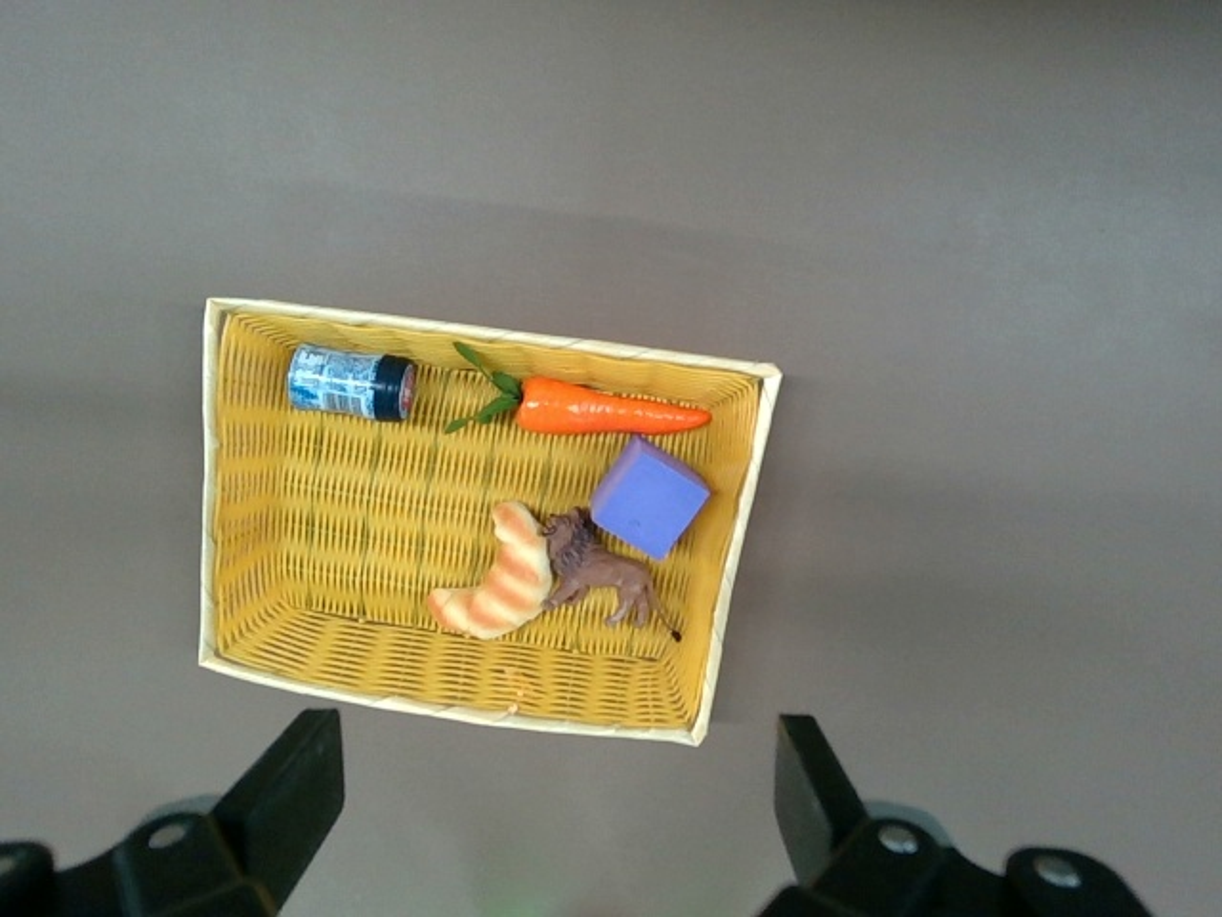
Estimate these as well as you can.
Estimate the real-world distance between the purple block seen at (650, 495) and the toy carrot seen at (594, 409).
7.5 cm
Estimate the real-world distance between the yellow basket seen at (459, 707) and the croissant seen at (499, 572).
10.7 cm
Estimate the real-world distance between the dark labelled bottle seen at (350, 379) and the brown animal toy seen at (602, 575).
23.6 cm
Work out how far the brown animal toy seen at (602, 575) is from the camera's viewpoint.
57.4 cm
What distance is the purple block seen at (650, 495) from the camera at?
53.0 cm
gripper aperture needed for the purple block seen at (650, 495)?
6.9 cm
